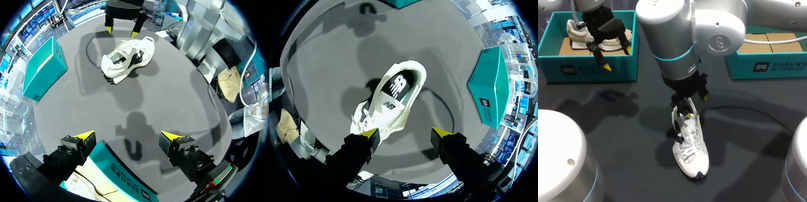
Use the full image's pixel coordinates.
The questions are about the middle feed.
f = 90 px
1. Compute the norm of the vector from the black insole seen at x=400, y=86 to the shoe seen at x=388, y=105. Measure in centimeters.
It comes to 6.5 centimeters.
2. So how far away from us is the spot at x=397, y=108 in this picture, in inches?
Maybe 6.8 inches.
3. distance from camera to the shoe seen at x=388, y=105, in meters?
It's 0.172 meters away.
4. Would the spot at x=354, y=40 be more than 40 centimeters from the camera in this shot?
no
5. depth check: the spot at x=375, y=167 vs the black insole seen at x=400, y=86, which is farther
The spot at x=375, y=167, by depth.
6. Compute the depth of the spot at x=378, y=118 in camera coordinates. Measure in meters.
I'd estimate 0.174 meters.
